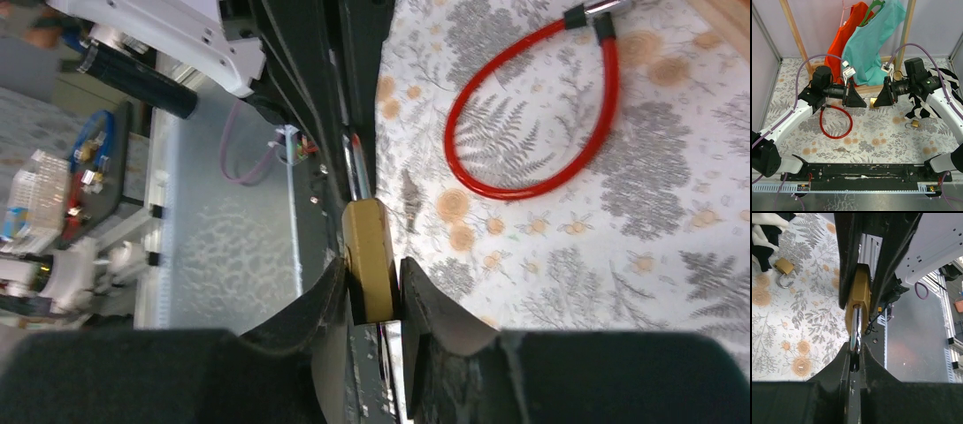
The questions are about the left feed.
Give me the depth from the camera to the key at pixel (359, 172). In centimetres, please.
14.8
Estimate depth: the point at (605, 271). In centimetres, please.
34.3
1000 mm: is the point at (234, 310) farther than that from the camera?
No.
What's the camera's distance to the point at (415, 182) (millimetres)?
480
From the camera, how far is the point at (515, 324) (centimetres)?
37.3
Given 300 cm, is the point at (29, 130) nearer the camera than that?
Yes.
